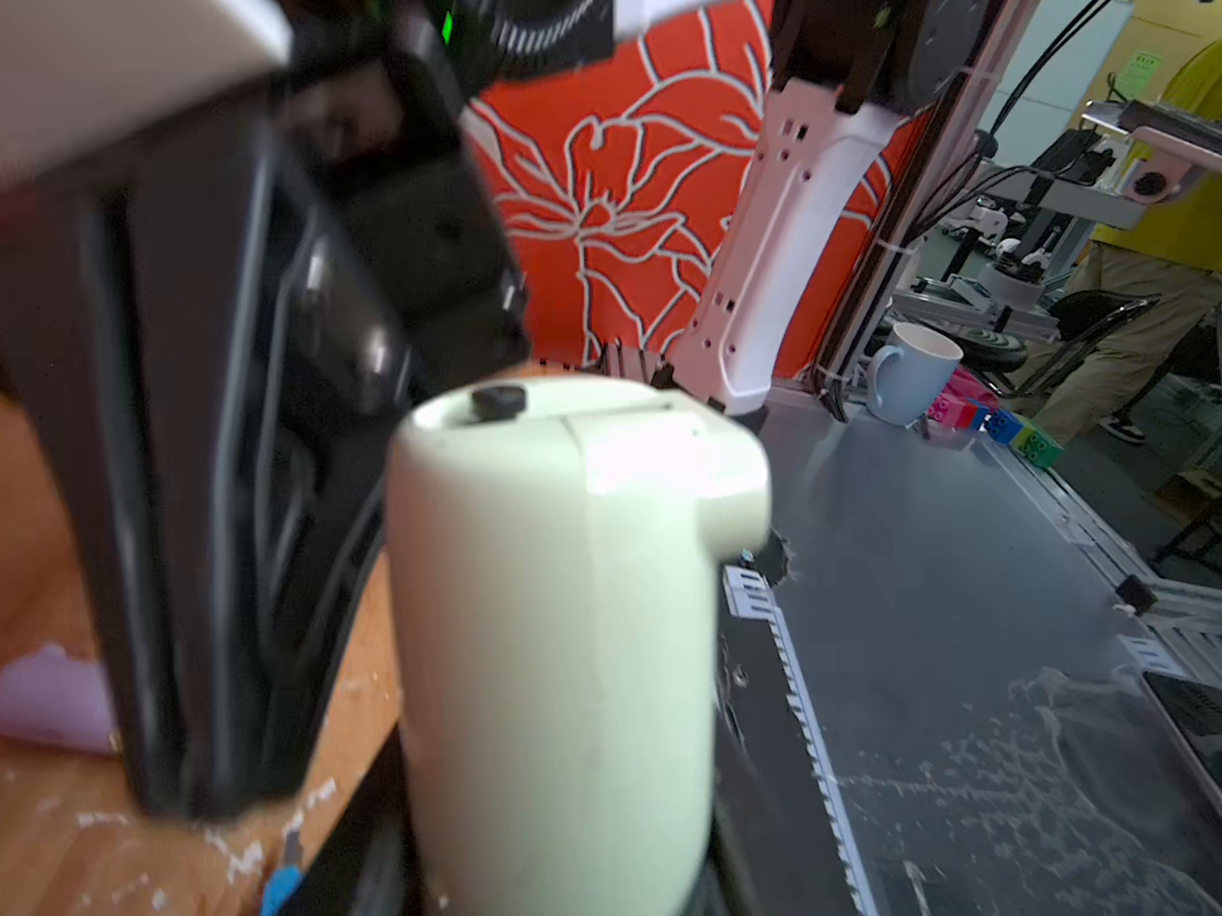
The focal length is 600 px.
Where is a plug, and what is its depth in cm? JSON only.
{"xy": [631, 422], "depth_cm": 6.5}
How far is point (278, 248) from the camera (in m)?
0.093
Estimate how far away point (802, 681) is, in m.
0.430
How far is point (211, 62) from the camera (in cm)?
9.0
